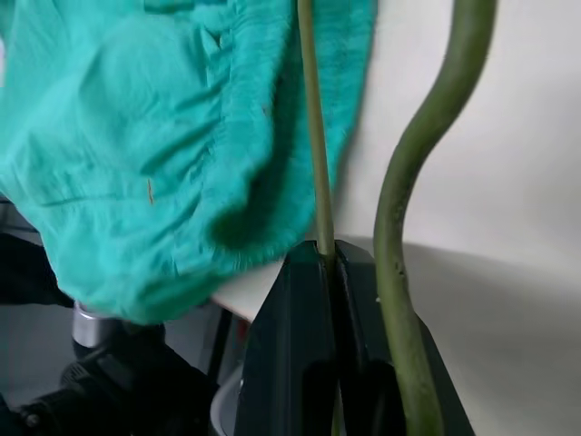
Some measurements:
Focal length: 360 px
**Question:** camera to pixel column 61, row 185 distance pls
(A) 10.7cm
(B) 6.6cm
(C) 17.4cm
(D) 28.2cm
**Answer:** C

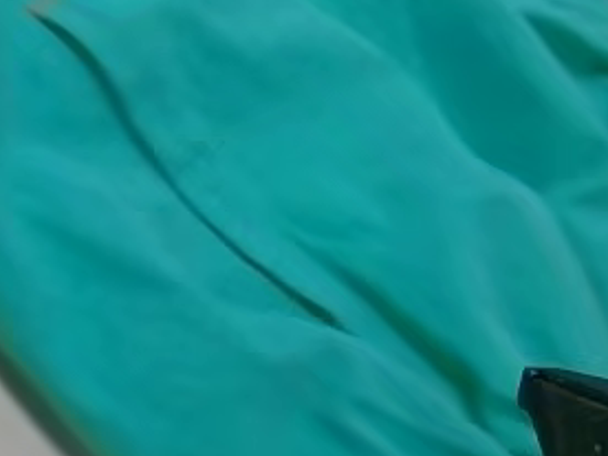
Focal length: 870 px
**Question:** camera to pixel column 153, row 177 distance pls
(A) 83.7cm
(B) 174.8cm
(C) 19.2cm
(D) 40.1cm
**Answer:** C

